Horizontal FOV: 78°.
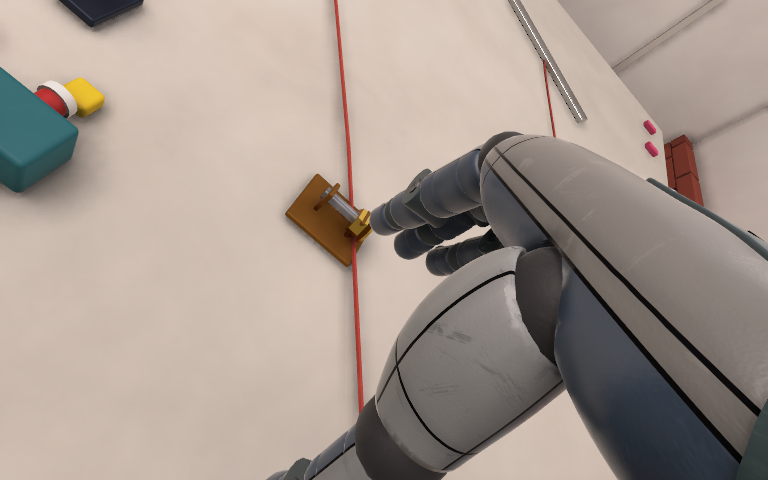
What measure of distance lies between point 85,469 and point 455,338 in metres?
0.386

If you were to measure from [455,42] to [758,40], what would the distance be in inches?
54.16

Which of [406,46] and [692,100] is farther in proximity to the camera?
[692,100]

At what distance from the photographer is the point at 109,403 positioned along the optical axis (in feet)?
1.232

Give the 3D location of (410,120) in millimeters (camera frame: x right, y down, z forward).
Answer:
(45, -202, 797)

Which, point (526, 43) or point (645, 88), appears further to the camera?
point (645, 88)

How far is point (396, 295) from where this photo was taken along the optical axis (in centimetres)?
61.5

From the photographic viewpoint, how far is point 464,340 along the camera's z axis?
83mm

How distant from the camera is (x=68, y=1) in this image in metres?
0.481

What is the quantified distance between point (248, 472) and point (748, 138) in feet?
6.828

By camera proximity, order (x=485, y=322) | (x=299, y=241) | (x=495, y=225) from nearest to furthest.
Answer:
(x=485, y=322), (x=495, y=225), (x=299, y=241)

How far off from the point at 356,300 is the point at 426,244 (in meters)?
0.358

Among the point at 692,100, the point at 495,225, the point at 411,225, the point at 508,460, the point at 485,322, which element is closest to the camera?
the point at 485,322

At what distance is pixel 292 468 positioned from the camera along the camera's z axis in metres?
0.124

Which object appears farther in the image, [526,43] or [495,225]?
[526,43]

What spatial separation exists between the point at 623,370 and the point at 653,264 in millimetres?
16

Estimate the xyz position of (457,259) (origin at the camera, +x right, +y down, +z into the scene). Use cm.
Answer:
(3.1, 0.8, 19.7)

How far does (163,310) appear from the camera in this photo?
1.408ft

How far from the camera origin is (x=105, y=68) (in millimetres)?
490

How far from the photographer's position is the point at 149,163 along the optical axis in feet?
1.568

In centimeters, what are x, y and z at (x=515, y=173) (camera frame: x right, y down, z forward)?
(2.9, -1.5, 10.4)

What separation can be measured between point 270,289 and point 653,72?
1938mm

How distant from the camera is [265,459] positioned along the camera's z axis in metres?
0.431
